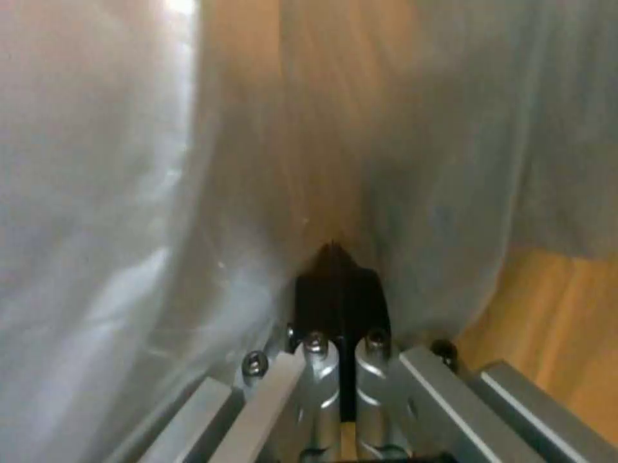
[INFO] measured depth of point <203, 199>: 12.7 centimetres
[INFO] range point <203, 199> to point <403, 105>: 9.0 centimetres
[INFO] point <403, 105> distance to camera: 13.6 centimetres
